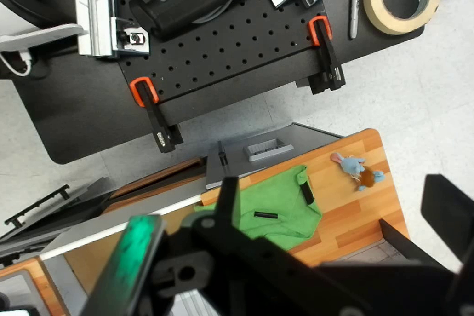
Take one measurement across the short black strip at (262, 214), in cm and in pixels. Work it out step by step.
Physical size ~ 4.8 cm
Edges: (254, 213), (277, 216)
Size in pixels = sqrt((277 - 254)**2 + (216 - 213)**2) = 23 px
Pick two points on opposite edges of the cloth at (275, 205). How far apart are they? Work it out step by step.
Physical size ~ 14.8 cm
Edges: (264, 180), (294, 246)
Size in pixels = sqrt((294 - 264)**2 + (246 - 180)**2) = 72 px
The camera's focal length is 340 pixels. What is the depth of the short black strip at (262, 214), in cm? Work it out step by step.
Depth = focal length * physical size / size in pixels = 340 * 4.8 / 23 = 71.0 cm
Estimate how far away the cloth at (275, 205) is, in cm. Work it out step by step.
Depth = focal length * physical size / size in pixels = 340 * 14.8 / 72 = 69.9 cm
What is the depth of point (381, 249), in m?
0.70
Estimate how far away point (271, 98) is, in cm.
123.7
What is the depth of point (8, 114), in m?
1.12
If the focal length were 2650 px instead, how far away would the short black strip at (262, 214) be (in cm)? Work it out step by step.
Depth = focal length * physical size / size in pixels = 2650 * 4.8 / 23 = 553.0 cm
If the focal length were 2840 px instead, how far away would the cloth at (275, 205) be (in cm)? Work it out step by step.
Depth = focal length * physical size / size in pixels = 2840 * 14.8 / 72 = 583.8 cm
